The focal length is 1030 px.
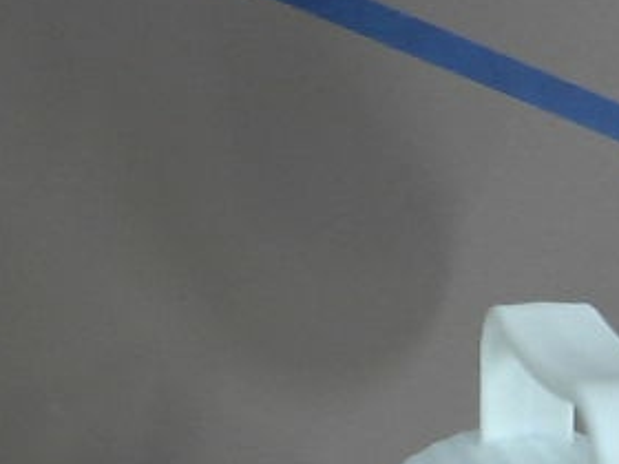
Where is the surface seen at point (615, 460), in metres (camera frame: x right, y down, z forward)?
(0.042, 0.032, 0.141)

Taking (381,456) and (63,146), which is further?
(381,456)

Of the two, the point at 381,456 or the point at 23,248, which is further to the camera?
the point at 381,456

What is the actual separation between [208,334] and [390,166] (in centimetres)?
7.1

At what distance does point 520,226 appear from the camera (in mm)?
304

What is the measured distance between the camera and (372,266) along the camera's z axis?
30.0 cm

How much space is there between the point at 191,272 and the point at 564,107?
118 millimetres

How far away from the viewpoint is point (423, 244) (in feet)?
0.99

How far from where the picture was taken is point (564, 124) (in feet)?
0.99

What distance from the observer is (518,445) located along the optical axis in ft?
0.65

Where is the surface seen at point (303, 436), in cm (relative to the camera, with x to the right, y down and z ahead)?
(-0.2, 6.1, 30.3)

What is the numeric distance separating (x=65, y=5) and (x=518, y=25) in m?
0.13

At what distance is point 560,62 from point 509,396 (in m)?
0.13

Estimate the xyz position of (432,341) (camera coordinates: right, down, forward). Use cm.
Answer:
(3.6, 3.3, 30.5)

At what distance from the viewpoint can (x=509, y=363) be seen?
0.653 feet

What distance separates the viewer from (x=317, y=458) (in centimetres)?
30.5

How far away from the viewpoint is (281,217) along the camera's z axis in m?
0.29

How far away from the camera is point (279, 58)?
290 mm

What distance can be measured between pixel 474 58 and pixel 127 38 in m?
0.10
